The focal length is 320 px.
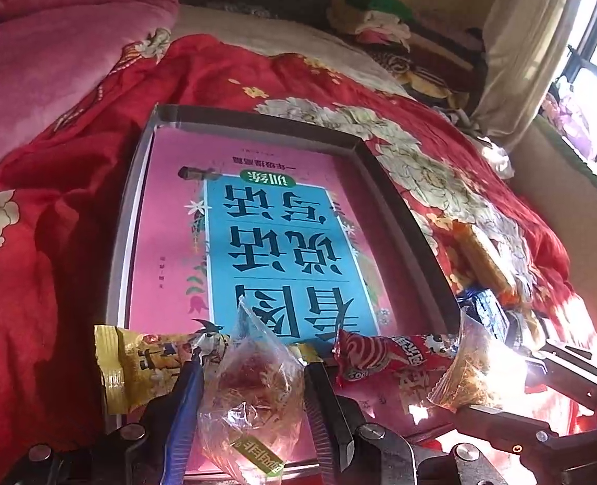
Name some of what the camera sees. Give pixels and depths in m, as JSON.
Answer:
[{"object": "yellow packet", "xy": [138, 363], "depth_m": 0.113}, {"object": "metal tray", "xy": [367, 217], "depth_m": 0.296}, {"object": "red packet", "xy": [393, 363], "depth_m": 0.147}]

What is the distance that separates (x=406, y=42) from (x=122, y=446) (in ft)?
6.357

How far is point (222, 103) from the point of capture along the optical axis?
0.361 meters

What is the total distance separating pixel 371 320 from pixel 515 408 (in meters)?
0.118

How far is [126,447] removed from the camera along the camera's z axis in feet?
0.192

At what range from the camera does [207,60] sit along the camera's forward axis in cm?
46.3

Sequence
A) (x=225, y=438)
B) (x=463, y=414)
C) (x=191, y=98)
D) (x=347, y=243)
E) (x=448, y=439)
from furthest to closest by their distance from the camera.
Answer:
(x=191, y=98) > (x=347, y=243) > (x=448, y=439) > (x=463, y=414) > (x=225, y=438)

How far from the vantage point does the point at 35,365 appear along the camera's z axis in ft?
0.386

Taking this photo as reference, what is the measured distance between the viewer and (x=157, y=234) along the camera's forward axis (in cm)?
20.1

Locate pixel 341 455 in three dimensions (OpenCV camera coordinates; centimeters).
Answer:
(1.3, 5.2, 6.7)

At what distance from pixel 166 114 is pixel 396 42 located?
1656 millimetres

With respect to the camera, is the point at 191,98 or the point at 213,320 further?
the point at 191,98

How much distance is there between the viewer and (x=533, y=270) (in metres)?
0.396

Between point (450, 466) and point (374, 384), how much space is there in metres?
0.126

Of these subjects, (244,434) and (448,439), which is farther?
(448,439)

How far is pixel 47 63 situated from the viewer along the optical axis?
23.2cm

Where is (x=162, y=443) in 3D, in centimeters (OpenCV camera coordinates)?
(-3.3, 5.0, 6.3)

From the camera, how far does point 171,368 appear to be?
119mm
